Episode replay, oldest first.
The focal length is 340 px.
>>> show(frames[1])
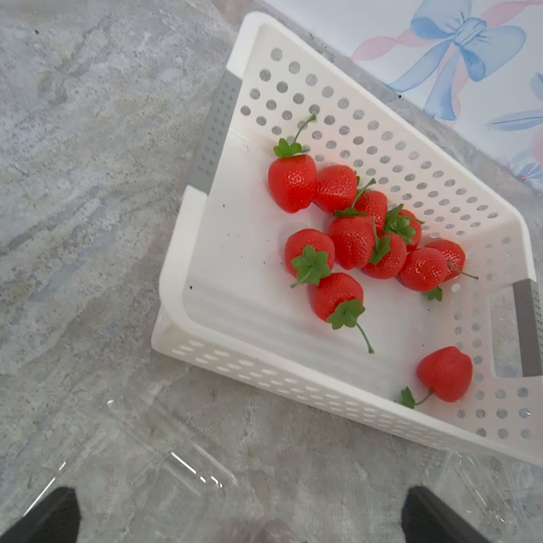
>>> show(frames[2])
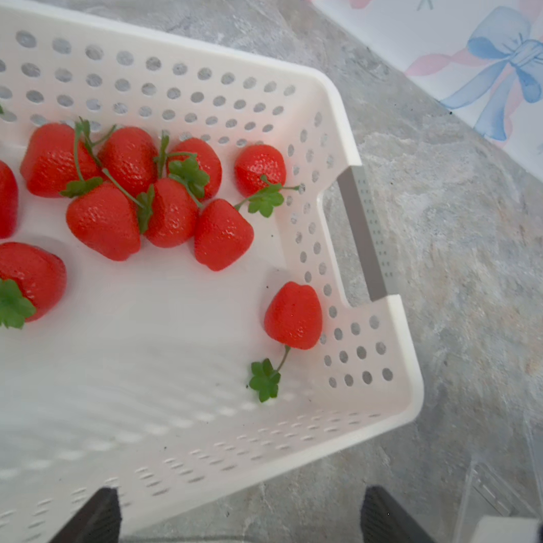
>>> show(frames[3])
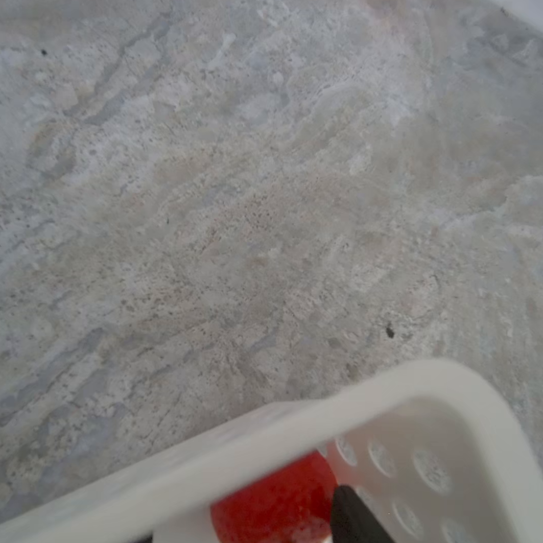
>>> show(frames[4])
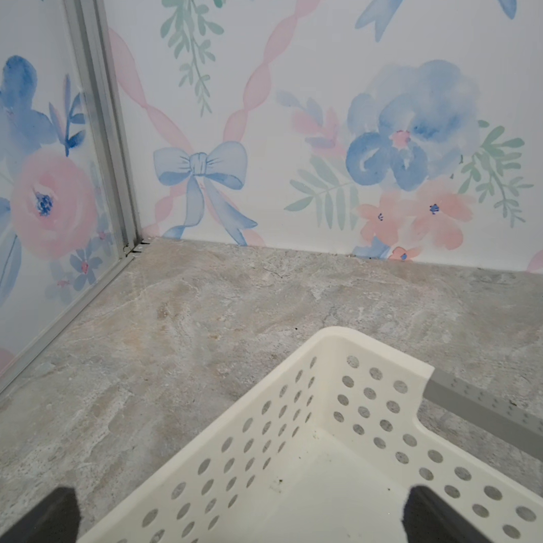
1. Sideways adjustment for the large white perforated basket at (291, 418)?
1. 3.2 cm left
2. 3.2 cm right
2
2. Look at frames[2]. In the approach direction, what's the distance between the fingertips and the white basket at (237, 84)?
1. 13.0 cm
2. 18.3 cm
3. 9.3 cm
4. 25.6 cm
2
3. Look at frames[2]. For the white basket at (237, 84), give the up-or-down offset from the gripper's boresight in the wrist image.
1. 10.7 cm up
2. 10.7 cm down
1
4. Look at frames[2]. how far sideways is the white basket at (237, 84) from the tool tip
0.3 cm left
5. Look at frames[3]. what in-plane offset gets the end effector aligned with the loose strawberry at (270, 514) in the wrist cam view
0.8 cm right / 0.4 cm down
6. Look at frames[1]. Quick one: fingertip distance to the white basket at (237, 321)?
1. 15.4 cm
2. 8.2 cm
1
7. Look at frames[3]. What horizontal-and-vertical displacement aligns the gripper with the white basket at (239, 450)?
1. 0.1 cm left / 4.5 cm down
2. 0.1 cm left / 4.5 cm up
2
